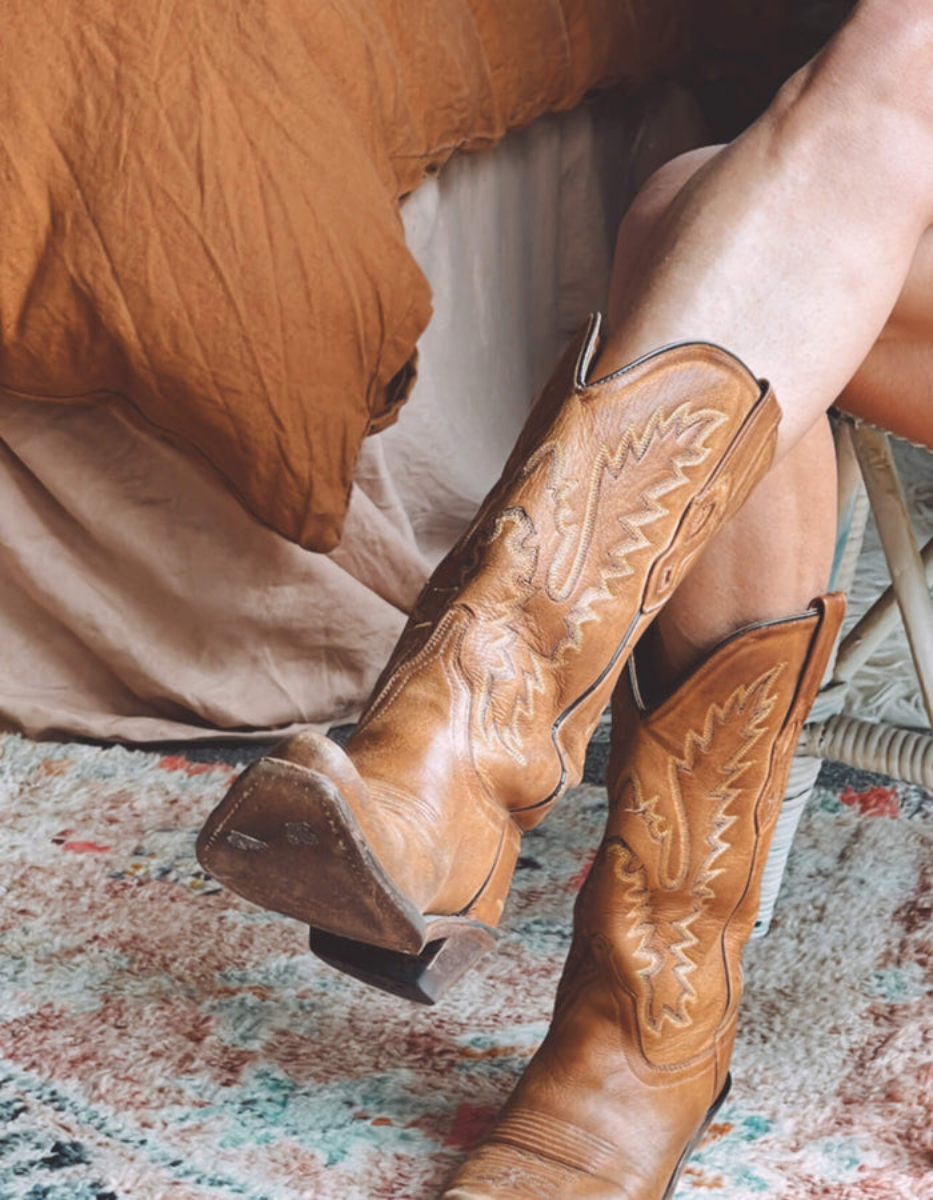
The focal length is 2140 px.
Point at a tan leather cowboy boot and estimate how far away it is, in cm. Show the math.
Location: (497, 670)
Endpoints: (316, 947), (716, 350)
Size in the image = sqrt((716 - 316)^2 + (947 - 350)^2) = 719 px
Actual size: about 38.0 cm
Distance = focal length * actual size / size in the image = 2140 * 38.0 / 719 = 113.1 cm
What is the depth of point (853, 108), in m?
1.193
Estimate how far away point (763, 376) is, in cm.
118.8
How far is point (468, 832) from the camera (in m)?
1.112
